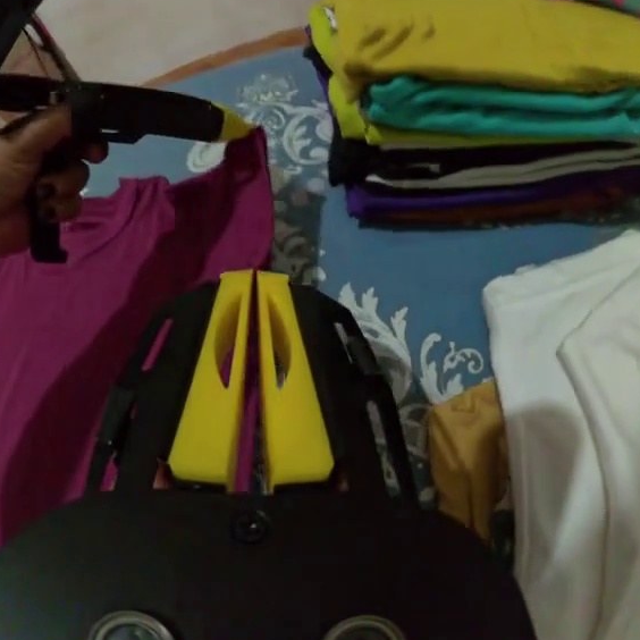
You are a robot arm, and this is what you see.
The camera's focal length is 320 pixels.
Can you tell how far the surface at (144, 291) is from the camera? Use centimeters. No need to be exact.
Estimated at 41 cm.
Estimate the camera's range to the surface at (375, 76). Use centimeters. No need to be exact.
21 cm from the camera.
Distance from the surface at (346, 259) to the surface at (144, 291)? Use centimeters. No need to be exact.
About 28 cm, straight-line.
